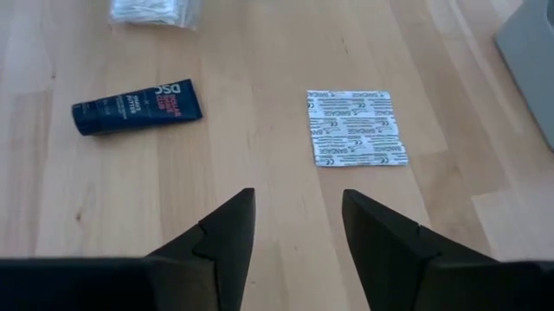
### How wide does the silvery square blister packet measure? Roughly is fine. Reply in plain English.
The silvery square blister packet: about 91 millimetres.

### Tell me if the small dark tube is wider than 50 millimetres.
no

### The silvery square blister packet is how far from the camera? Roughly is fine. Reply in plain English.
Roughly 281 millimetres.

